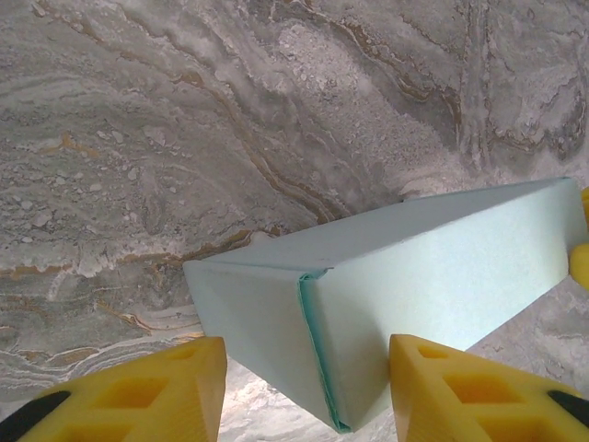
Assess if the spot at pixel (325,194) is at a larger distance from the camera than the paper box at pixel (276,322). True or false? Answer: True.
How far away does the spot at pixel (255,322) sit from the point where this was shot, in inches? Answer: 4.5
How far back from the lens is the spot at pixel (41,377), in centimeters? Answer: 13.8
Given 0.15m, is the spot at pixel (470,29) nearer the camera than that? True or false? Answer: False.
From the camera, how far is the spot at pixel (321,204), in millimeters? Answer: 212
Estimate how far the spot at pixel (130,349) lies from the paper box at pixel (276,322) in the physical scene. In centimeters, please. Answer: 9.0
